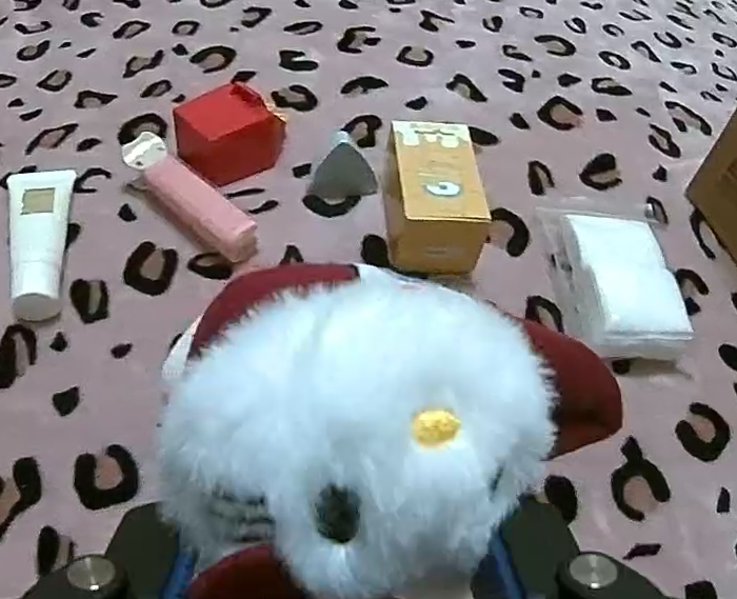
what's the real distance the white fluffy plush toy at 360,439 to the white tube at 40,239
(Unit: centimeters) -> 32.0cm
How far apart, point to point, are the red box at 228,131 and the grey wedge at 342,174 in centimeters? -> 7.2cm
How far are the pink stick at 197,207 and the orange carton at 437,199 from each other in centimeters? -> 13.1cm
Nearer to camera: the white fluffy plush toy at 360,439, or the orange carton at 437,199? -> the white fluffy plush toy
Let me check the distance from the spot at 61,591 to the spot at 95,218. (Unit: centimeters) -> 33.1cm
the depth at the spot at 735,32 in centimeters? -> 59.4cm
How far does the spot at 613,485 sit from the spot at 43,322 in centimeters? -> 31.2cm
